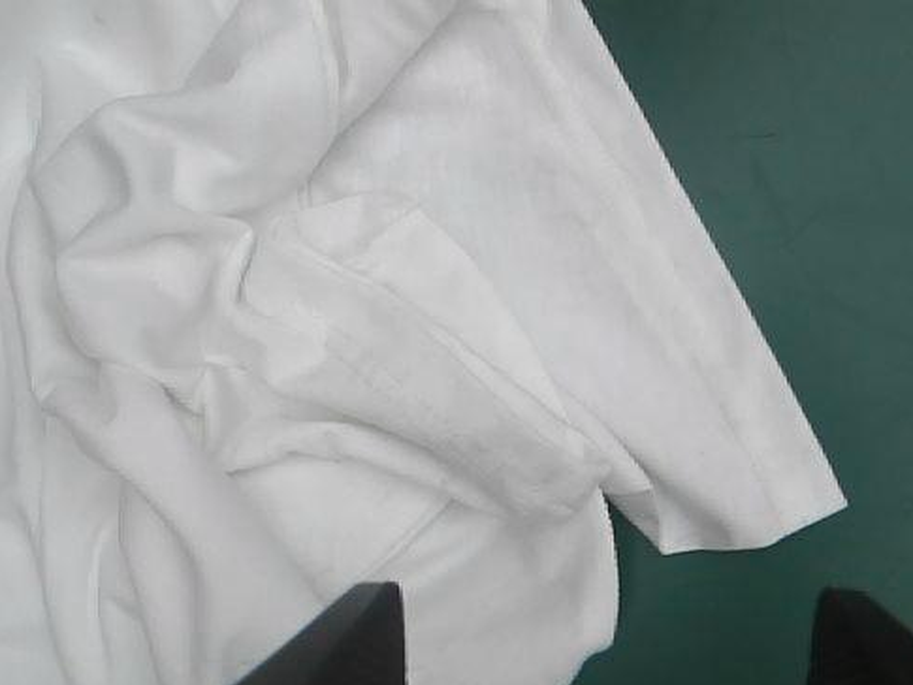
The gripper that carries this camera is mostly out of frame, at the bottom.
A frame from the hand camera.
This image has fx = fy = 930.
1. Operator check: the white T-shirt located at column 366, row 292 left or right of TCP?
Left, judging by the image.
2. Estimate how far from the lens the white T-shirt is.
Somewhere near 263 millimetres.
